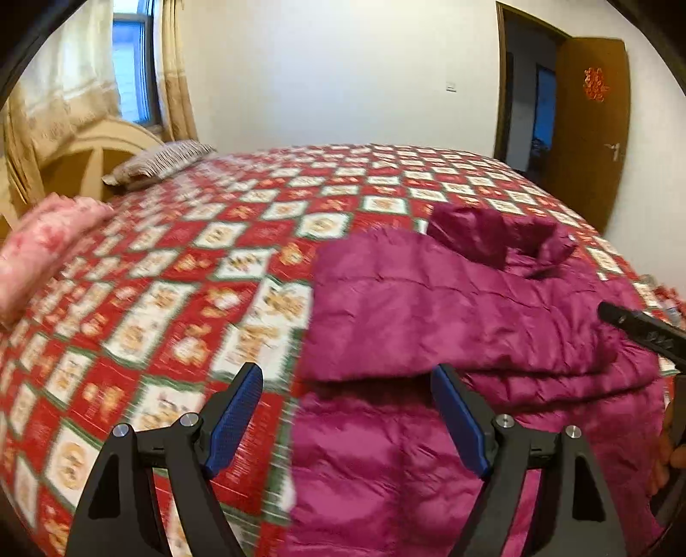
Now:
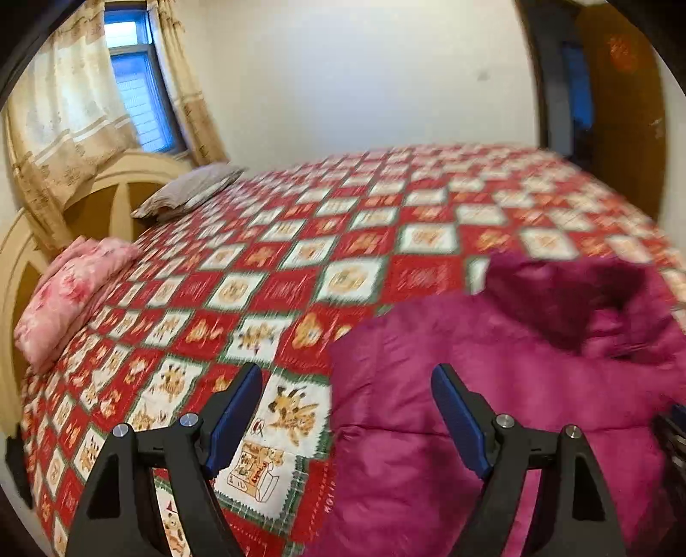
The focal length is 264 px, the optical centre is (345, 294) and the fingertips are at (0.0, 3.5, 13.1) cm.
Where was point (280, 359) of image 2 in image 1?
[269, 272]
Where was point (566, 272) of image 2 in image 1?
[488, 216]
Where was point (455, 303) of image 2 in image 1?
[407, 231]
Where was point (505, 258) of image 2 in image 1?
[443, 206]
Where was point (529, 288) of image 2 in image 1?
[460, 225]
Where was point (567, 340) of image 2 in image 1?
[489, 260]
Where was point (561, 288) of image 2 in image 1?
[484, 228]
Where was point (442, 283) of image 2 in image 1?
[396, 228]
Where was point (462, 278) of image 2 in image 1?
[412, 227]
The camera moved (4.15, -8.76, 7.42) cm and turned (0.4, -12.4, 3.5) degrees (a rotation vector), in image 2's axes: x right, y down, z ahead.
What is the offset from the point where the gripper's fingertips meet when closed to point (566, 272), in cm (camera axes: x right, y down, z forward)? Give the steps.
Same point in image 1: (488, 216)
Lens distortion: too large to triangulate
Depth by eye ≈ 15.2 cm
Right of the camera ≈ 17.3 cm
Down from the camera ≈ -1.7 cm
From the fingertips = (right, down, depth) − fingertips = (17.3, -1.7, 15.2) − (0.0, 3.5, 13.1) = (17.3, -5.2, 2.1) cm
Between the fingers? no
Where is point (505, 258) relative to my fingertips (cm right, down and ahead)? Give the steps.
Same point in image 1: (443, 206)
Lens distortion: too large to triangulate
Depth by eye ≈ 20.1 cm
Right of the camera ≈ 14.1 cm
Down from the camera ≈ -3.2 cm
From the fingertips = (right, down, depth) − fingertips = (14.1, -3.2, 20.1) − (0.0, 3.5, 13.1) = (14.1, -6.7, 7.0) cm
Between the fingers? no
